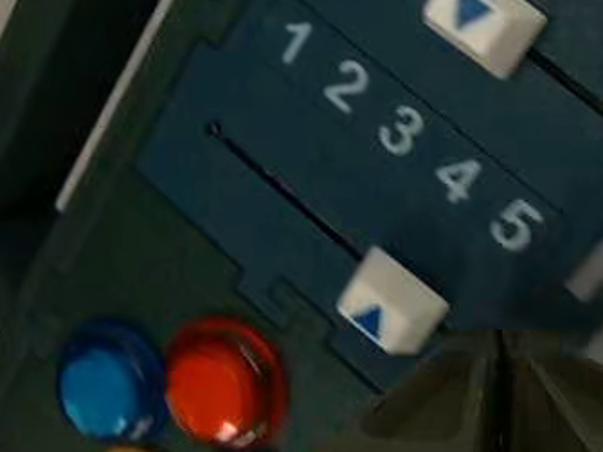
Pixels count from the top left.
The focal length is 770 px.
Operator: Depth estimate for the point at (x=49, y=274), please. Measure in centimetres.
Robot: 20.9 centimetres.
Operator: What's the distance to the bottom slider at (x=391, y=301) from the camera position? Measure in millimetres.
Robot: 148 millimetres.
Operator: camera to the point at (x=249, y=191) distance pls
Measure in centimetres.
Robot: 17.5 centimetres.
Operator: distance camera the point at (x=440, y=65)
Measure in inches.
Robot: 5.8 inches.
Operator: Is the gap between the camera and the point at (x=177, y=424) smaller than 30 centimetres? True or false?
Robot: True.
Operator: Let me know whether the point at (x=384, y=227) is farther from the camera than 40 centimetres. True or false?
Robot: False.
